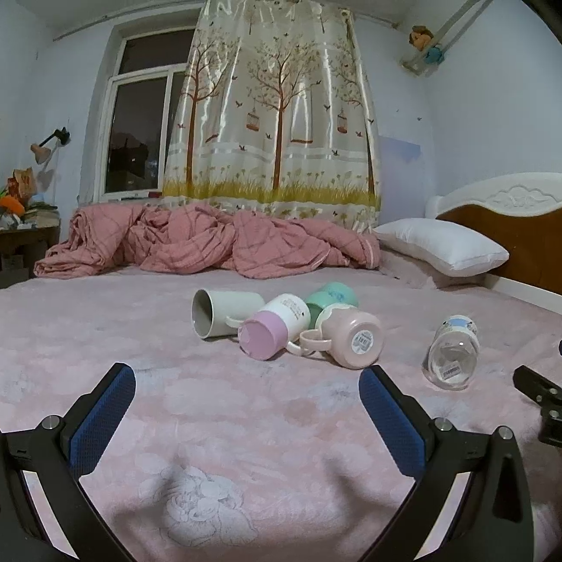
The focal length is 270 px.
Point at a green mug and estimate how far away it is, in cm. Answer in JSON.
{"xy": [331, 293], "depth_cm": 43.3}
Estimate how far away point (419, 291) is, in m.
0.751
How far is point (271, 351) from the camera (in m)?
0.348
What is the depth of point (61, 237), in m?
1.352
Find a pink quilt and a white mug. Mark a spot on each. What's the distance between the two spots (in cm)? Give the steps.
Pink quilt: pixel (192, 238), depth ≈ 101.5 cm
White mug: pixel (225, 305), depth ≈ 40.4 cm
Offset in the image plane ≈ 28.4 cm
Depth offset = 101.5 - 40.4 = 61.1 cm
Straight-line distance = √(offset in the image plane² + depth offset²) = √(28.4² + 61.1²) = 67.4 cm
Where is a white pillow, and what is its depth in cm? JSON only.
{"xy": [461, 252], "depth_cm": 69.4}
